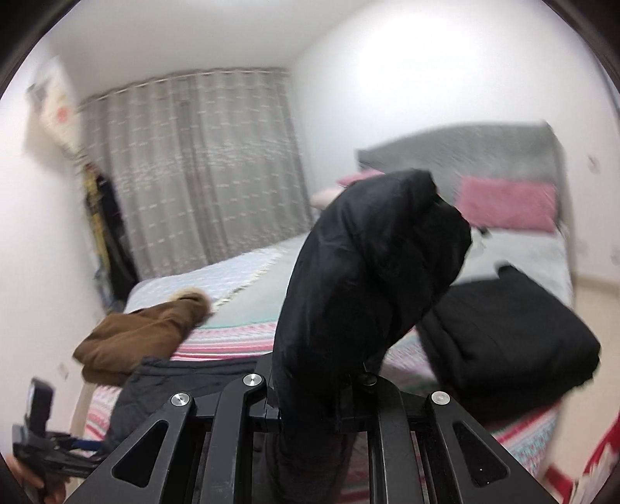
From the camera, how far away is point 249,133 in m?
2.472

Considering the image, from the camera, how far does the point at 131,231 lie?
1.918 m

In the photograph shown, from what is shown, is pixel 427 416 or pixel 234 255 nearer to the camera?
pixel 427 416

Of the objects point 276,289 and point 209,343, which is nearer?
point 209,343

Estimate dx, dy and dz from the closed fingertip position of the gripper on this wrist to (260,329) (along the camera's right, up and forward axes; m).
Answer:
(-0.141, -0.119, 0.520)

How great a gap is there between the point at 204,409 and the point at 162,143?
2815 mm

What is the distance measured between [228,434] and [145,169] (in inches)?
107.57

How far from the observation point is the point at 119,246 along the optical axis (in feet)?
6.000

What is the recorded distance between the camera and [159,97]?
1.757 metres

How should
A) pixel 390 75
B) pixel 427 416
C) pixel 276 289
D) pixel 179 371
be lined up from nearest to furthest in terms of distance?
pixel 427 416, pixel 179 371, pixel 276 289, pixel 390 75

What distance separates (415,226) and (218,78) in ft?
11.065

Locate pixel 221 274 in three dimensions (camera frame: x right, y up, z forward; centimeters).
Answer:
(-49.8, -0.6, 128.9)

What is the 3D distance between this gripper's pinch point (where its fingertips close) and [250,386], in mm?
58

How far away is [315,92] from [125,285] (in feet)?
10.239

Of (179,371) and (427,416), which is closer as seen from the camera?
(427,416)

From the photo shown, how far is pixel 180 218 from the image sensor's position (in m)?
2.206

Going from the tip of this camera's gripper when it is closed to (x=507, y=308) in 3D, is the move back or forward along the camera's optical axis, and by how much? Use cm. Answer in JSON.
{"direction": "forward", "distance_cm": 18.0}

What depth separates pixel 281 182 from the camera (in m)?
2.816

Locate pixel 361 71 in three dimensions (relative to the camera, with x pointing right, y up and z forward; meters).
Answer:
(0.548, 2.143, 1.830)

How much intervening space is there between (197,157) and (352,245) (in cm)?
275.9

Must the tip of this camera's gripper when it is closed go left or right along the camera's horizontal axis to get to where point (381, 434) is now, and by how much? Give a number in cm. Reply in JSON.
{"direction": "right", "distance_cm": 1.9}

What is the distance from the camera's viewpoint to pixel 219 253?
2.501 meters

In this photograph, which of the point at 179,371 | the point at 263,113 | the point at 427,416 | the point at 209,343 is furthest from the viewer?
the point at 263,113

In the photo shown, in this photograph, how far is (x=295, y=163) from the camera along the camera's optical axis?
9.500ft

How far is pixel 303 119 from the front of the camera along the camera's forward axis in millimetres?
2739

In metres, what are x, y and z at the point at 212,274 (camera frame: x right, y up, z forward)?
(-0.587, -0.004, 1.354)

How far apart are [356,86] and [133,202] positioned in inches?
103.68
